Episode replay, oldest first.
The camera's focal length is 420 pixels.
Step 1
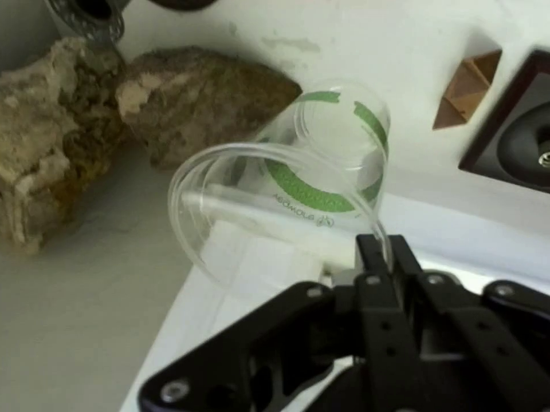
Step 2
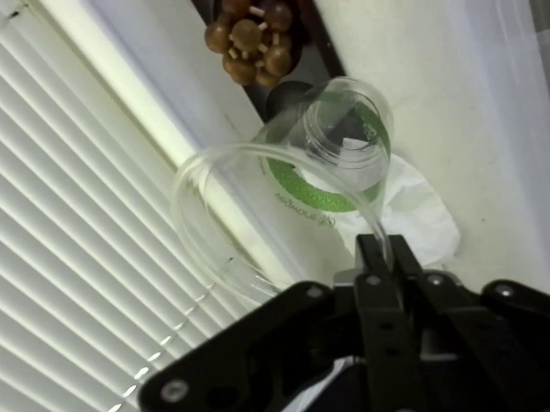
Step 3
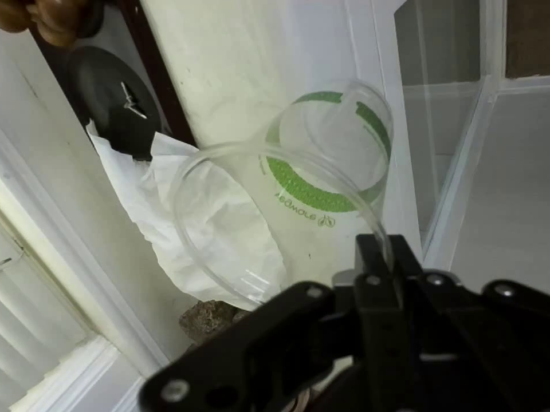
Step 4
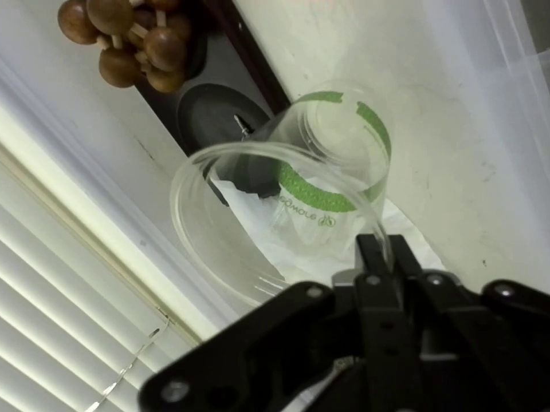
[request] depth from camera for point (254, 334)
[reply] 10.2 centimetres
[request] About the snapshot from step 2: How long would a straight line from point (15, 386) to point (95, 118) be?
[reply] 24.2 centimetres
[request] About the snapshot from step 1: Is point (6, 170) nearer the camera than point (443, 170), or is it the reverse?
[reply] point (6, 170)
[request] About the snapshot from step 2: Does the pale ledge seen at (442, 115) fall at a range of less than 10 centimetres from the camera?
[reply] no
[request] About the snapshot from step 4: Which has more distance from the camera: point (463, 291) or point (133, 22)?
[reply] point (133, 22)
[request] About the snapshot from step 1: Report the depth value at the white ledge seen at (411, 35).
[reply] 26.9 centimetres
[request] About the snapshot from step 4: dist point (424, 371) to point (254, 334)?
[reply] 4.0 centimetres
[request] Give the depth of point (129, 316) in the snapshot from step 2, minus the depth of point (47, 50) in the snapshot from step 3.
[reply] 9.1 centimetres
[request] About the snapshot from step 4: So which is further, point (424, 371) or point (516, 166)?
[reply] point (516, 166)
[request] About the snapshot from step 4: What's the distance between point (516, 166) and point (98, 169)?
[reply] 29.5 centimetres
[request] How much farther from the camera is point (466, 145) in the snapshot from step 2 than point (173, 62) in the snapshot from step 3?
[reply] 4.7 centimetres
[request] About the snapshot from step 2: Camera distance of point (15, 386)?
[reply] 36.2 centimetres
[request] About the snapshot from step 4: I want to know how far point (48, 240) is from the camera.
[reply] 34.7 centimetres
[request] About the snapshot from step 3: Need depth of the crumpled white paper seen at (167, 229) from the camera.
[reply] 37.9 centimetres
